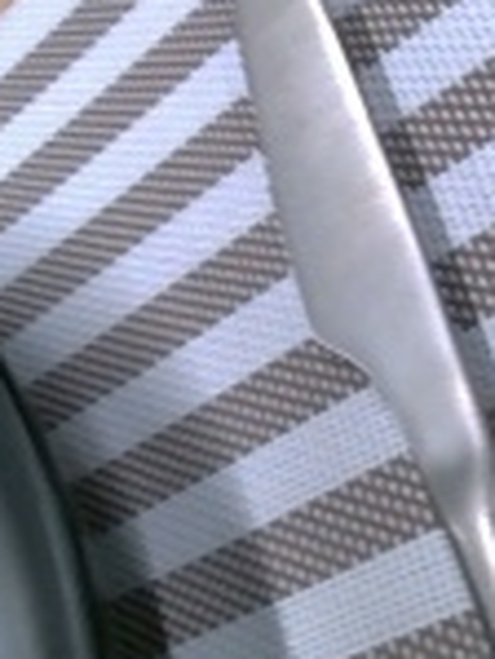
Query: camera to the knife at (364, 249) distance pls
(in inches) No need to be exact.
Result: Approximately 5 inches.
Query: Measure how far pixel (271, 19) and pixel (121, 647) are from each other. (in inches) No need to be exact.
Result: Around 4 inches, point to point.
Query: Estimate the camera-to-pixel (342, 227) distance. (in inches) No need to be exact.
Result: Depth: 5 inches.
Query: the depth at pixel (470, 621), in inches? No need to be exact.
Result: 5 inches, roughly.
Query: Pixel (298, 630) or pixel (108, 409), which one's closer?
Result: It looks like pixel (298, 630) is nearer.
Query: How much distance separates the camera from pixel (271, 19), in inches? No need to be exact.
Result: It's 6 inches away.
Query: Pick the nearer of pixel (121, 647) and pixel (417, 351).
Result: Going with pixel (417, 351).
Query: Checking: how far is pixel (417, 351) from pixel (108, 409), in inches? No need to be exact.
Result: Approximately 3 inches.
